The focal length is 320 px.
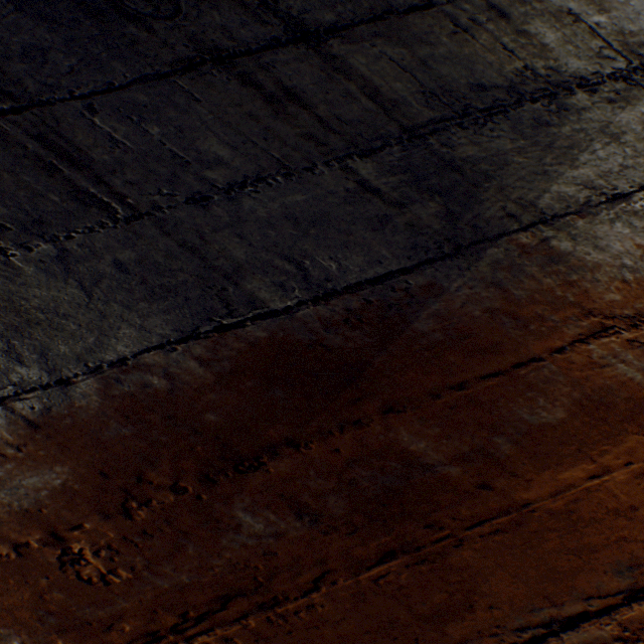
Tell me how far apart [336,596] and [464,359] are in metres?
0.53

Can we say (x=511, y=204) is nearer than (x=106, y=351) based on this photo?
No

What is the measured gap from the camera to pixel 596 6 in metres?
0.75

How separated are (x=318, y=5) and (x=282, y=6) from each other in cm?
8

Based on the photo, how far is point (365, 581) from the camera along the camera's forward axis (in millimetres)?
632

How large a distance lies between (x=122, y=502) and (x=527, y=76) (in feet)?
4.11

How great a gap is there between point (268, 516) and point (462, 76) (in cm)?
103

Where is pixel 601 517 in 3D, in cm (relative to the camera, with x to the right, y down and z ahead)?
(58, 41, 67)

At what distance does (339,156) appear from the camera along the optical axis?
696 mm

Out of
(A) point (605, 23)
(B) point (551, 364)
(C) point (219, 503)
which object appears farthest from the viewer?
(A) point (605, 23)

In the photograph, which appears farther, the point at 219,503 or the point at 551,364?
the point at 551,364

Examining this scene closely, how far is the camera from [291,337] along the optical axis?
0.66m

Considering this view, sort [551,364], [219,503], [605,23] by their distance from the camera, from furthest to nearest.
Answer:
[605,23] > [551,364] > [219,503]

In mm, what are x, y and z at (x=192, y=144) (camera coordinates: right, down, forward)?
(-271, -372, 674)

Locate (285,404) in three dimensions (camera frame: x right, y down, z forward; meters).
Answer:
(-0.07, 0.17, 0.65)

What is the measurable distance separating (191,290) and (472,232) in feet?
2.00

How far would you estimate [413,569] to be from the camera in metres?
0.64

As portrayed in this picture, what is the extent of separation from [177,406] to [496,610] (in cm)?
75

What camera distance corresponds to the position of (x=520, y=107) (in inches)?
28.8

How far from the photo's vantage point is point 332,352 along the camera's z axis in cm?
66

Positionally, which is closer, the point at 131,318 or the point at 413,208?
the point at 131,318

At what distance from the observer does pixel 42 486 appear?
609 millimetres

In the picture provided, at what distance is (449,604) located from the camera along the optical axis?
0.64 m
